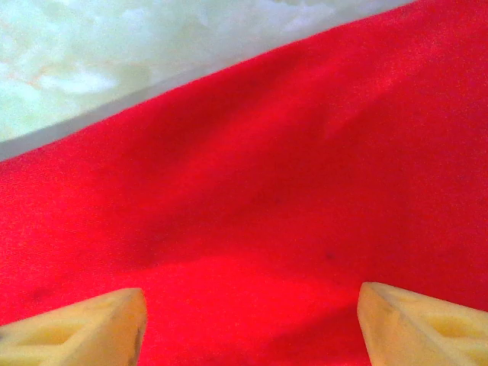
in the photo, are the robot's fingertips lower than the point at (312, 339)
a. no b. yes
a
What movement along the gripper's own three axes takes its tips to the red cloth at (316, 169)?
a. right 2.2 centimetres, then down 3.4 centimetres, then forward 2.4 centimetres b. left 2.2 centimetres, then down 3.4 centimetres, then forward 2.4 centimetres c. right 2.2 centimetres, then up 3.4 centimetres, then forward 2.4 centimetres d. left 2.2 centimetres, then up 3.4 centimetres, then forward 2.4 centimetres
c
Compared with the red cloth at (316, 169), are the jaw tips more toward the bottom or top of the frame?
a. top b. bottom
b
